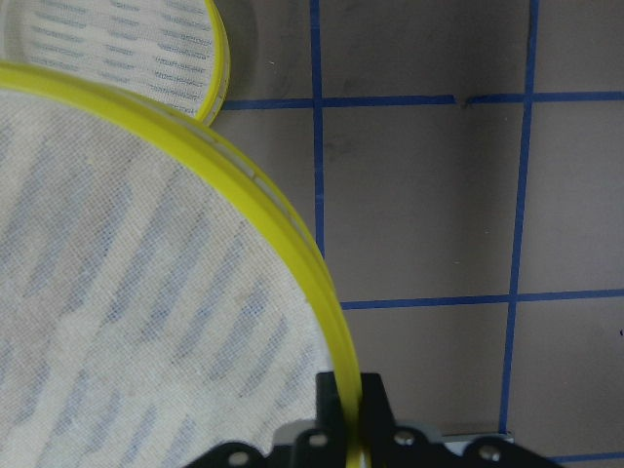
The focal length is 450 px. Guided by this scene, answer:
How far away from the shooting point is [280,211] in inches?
4.84

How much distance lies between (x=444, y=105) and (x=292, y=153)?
0.580ft

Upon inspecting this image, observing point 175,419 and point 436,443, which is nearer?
point 436,443

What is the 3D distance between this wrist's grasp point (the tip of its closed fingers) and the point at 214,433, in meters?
0.053

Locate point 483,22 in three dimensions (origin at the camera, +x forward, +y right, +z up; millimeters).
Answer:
(481, 177, 223)

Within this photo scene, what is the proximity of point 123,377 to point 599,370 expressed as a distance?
2.038 ft

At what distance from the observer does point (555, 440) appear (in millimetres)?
606

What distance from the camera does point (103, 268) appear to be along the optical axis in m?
0.153

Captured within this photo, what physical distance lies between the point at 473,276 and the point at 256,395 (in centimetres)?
43.7

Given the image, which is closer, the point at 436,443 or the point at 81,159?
the point at 436,443

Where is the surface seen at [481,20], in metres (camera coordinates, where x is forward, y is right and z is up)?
(0.481, 0.175, 0.225)

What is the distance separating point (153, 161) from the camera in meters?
0.140

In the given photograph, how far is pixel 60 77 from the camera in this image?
0.114 metres

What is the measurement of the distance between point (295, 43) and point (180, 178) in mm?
382

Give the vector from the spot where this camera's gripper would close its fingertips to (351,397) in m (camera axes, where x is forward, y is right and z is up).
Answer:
(-0.026, -0.001, 0.011)

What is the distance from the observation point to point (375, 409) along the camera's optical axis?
13.0 centimetres

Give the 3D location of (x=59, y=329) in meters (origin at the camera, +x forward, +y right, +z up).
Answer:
(0.157, -0.090, -0.034)

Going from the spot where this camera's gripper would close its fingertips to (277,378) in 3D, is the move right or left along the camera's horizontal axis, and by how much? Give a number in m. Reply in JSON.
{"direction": "left", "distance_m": 0.025}

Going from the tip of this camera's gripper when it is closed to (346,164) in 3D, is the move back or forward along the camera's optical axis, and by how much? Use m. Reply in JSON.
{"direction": "forward", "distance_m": 0.349}

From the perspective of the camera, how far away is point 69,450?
0.555ft

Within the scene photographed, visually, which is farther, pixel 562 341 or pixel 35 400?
pixel 562 341

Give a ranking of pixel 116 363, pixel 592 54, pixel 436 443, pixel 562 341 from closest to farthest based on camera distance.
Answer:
1. pixel 436 443
2. pixel 116 363
3. pixel 592 54
4. pixel 562 341

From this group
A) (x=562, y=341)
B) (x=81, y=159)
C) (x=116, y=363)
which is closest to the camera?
(x=81, y=159)

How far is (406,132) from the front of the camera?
0.504 metres

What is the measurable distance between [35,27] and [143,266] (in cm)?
41.1

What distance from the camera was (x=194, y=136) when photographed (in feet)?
0.379

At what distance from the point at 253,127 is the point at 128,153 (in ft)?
1.198
